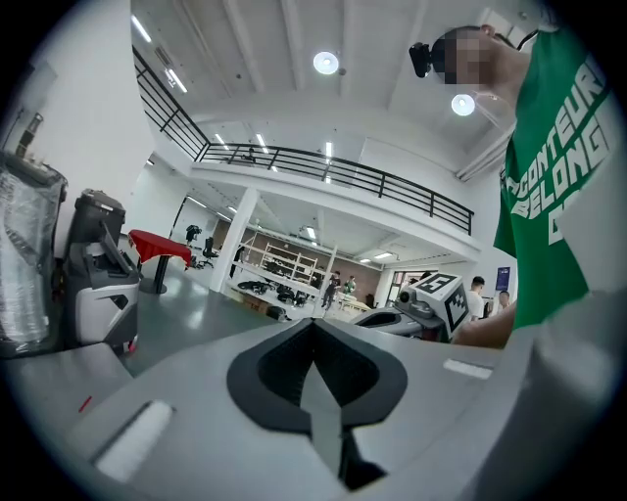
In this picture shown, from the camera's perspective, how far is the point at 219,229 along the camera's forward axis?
6.834 meters

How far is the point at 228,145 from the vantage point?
346.7 centimetres

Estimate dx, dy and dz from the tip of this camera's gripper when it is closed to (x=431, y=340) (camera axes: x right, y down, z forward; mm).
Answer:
(168, 81, 53)

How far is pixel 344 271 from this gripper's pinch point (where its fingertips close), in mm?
7303

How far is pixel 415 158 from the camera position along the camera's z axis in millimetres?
3227

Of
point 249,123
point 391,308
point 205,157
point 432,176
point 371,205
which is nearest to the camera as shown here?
point 391,308

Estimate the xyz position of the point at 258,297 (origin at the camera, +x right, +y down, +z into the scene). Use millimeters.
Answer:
(-1102, 992, 2830)

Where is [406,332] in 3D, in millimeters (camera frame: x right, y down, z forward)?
(130, 115, 170)

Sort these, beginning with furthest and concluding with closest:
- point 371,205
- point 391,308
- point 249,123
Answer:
point 249,123, point 371,205, point 391,308

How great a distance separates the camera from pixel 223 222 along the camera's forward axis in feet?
22.570

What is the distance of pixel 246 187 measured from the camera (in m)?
2.958

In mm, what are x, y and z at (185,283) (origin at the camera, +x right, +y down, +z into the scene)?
(-2564, 692, 2426)

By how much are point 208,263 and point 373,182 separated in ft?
21.522

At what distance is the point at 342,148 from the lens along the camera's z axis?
4.817 metres

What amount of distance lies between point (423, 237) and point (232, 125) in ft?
27.084

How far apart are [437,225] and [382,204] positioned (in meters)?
1.305

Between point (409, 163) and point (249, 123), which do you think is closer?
point (409, 163)

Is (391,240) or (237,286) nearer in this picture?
(237,286)

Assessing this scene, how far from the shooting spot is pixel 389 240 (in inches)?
143.70

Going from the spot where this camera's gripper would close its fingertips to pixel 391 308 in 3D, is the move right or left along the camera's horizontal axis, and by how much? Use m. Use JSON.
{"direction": "right", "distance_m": 0.127}

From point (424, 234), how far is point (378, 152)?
2.443 m

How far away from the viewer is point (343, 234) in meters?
4.901

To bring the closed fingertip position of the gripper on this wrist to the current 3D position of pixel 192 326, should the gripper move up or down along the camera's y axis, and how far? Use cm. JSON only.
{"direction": "down", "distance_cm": 86.6}

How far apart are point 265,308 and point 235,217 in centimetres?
197.8

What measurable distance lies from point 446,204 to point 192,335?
527.1 cm

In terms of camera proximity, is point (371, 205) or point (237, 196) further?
point (237, 196)

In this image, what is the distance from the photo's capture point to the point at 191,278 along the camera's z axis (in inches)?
112.00
